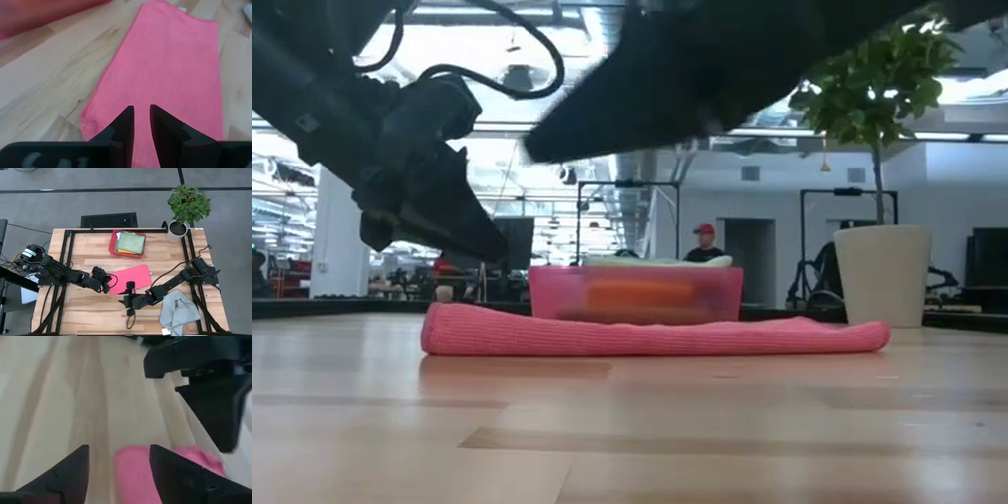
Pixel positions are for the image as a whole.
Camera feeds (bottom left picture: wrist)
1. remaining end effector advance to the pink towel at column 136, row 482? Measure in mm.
74 millimetres
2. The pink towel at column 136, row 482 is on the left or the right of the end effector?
right
